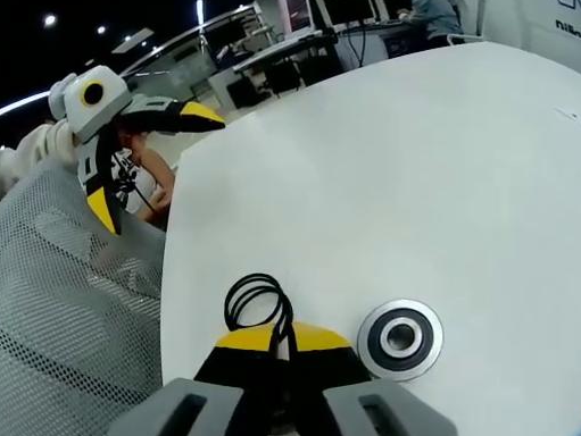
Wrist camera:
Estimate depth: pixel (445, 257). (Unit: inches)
Roughly 5.0in.
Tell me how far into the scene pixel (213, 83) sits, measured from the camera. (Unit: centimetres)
Roughly 313.2cm.
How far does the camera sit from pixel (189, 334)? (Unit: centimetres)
Roughly 15.1cm.
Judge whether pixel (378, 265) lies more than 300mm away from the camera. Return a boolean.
False
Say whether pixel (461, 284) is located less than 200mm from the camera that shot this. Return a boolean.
True
